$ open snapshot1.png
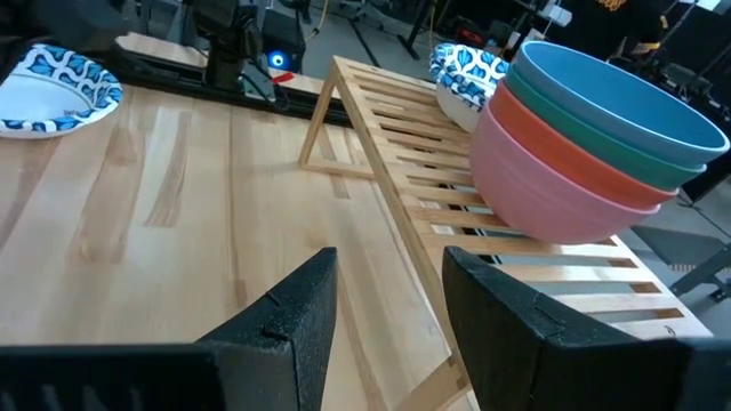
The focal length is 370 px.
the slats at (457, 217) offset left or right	right: 0.062 metres
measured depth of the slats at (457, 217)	0.294 metres
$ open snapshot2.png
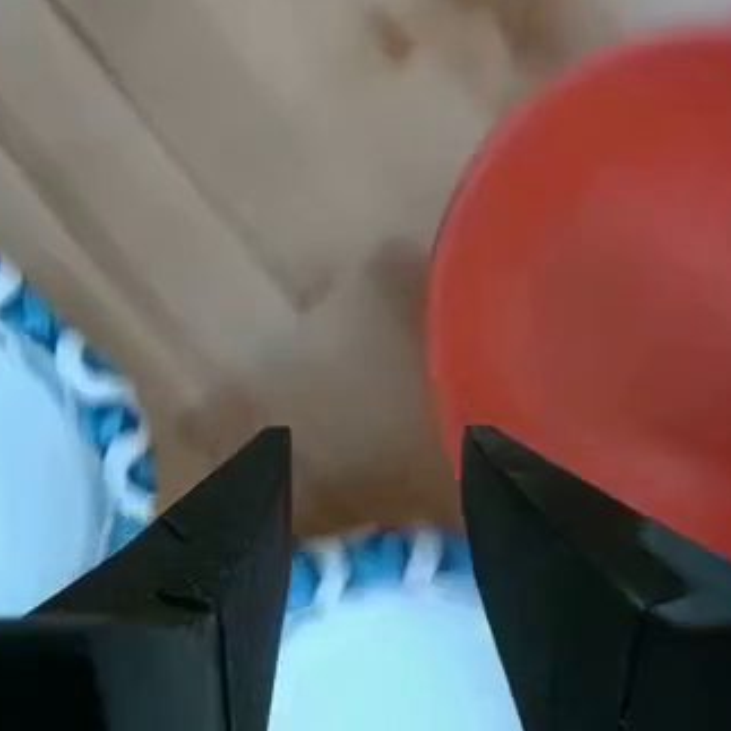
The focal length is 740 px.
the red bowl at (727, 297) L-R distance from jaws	right: 0.113 metres
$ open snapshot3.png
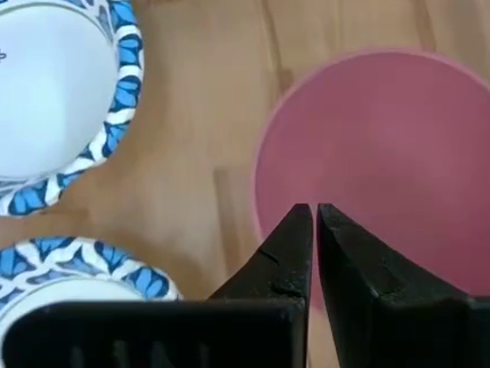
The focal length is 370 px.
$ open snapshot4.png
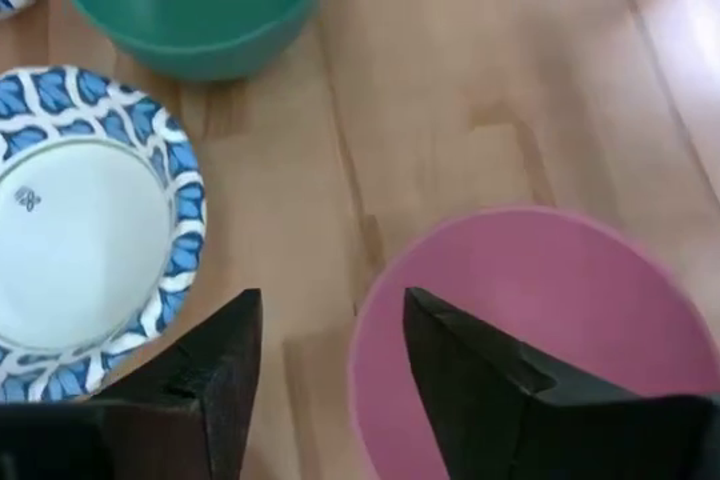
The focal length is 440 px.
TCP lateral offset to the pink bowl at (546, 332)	right: 0.117 metres
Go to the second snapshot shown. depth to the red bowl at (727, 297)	0.225 metres
